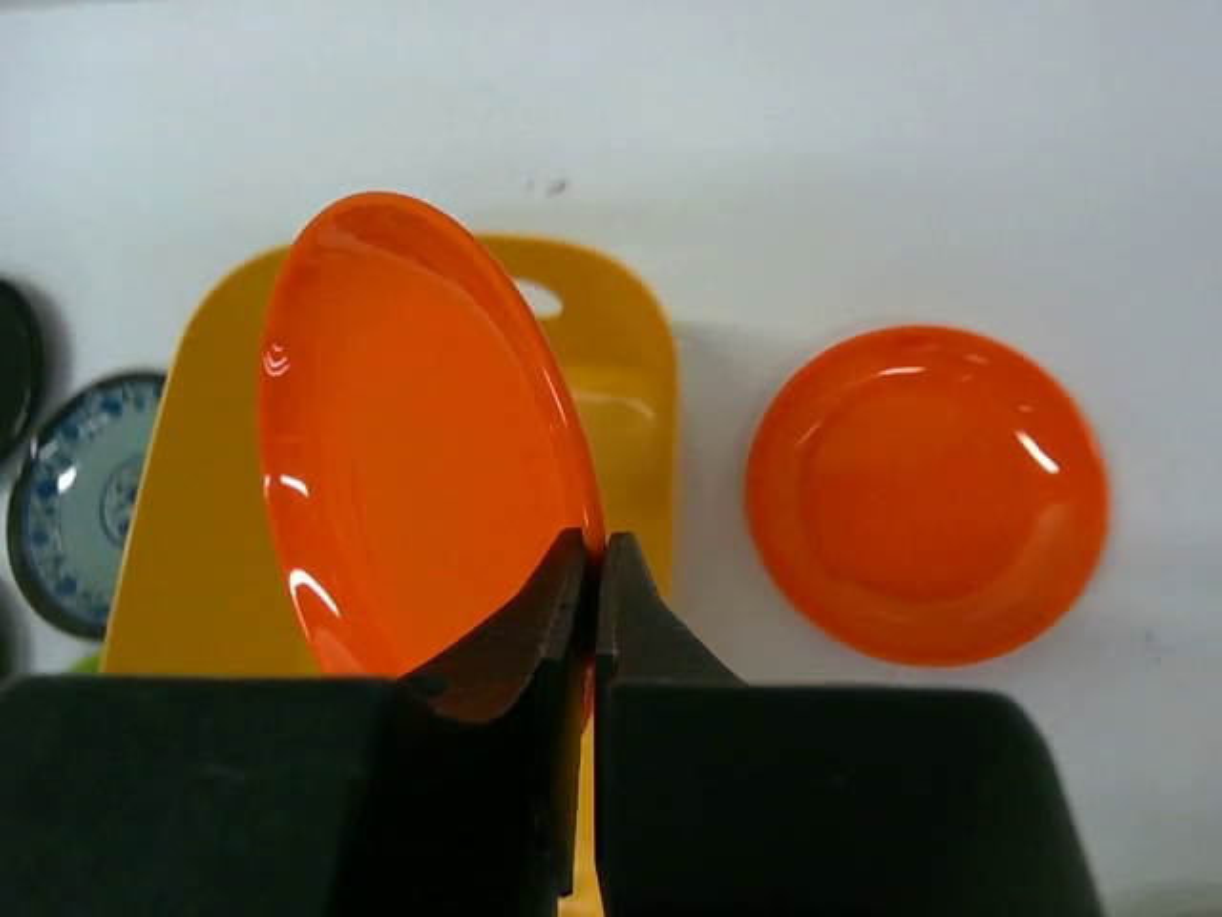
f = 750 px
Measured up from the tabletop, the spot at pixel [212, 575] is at 7.6 centimetres.
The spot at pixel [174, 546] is 9.8 centimetres above the tabletop.
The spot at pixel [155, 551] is 10.6 centimetres above the tabletop.
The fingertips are 21.4 centimetres off the tabletop.
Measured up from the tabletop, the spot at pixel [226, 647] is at 6.0 centimetres.
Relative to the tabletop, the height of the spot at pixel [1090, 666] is 0.0 centimetres.
